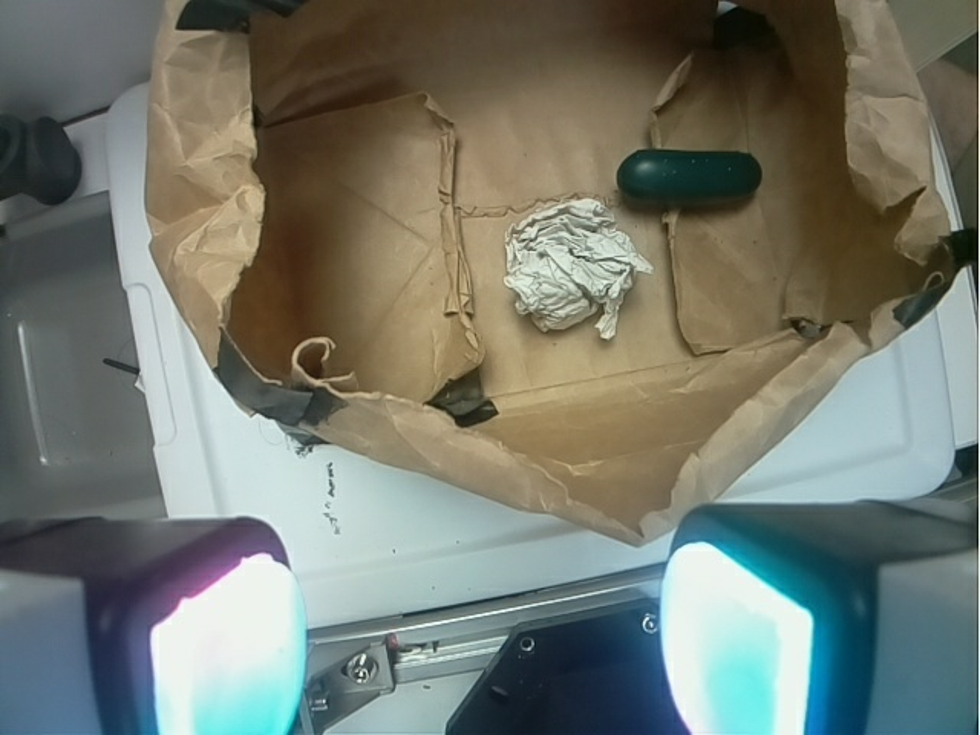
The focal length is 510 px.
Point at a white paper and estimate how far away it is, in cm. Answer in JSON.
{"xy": [573, 264], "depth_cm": 21.7}
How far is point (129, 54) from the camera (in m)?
0.228
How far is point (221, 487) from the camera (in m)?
0.252
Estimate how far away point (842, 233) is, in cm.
21.2
